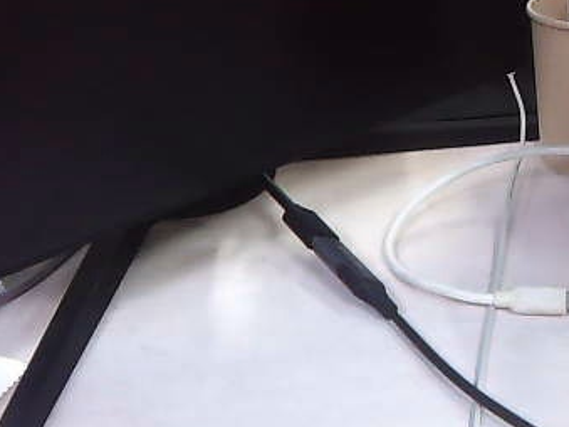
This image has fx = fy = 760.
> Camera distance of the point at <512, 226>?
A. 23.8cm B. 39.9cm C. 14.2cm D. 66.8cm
B
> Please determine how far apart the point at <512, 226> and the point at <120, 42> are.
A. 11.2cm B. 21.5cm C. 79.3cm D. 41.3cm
B
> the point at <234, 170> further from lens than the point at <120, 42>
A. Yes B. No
A
